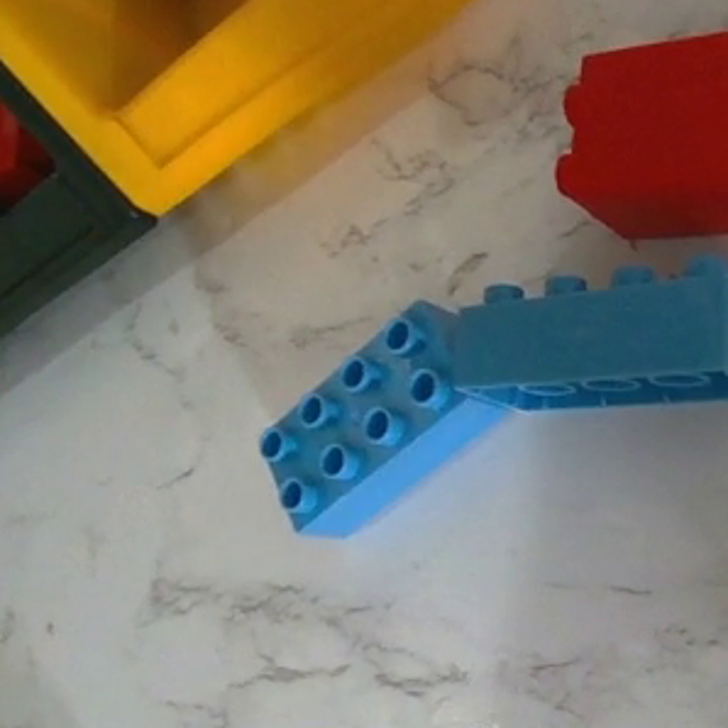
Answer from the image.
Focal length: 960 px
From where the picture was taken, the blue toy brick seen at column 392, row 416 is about 24 centimetres away.
